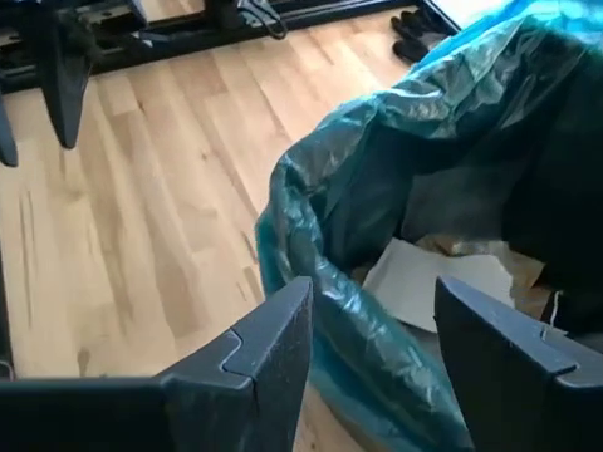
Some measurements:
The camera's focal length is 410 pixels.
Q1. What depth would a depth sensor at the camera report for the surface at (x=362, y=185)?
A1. approximately 0.235 m

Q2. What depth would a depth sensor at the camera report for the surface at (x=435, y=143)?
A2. approximately 0.222 m

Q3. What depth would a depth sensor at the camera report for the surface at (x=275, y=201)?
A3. approximately 0.167 m

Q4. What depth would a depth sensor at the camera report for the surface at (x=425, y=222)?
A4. approximately 0.315 m

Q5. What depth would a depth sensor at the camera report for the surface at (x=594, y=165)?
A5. approximately 0.244 m

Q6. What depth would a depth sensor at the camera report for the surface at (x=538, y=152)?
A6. approximately 0.269 m

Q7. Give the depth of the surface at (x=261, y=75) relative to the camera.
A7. approximately 0.639 m

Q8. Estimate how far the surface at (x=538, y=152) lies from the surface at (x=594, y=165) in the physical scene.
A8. approximately 0.037 m

